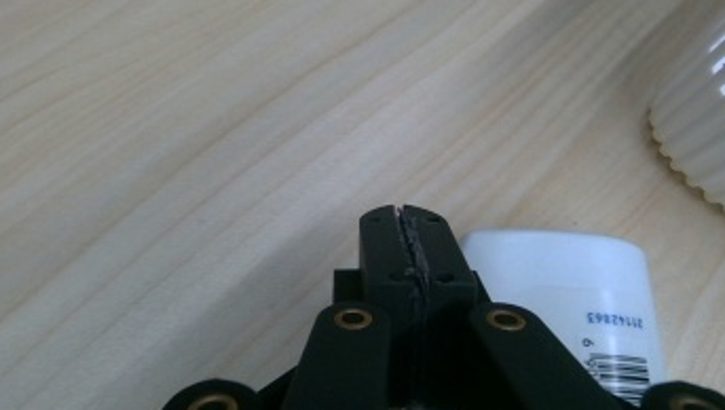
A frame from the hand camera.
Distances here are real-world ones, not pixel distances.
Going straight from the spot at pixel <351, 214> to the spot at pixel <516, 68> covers 8.5 centimeters.
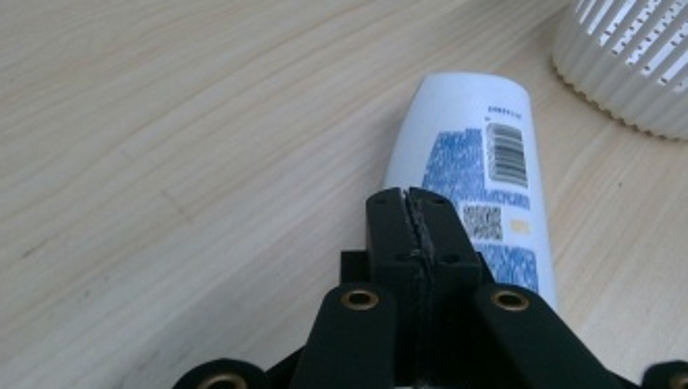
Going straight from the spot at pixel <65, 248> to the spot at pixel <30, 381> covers 4.4 centimeters.
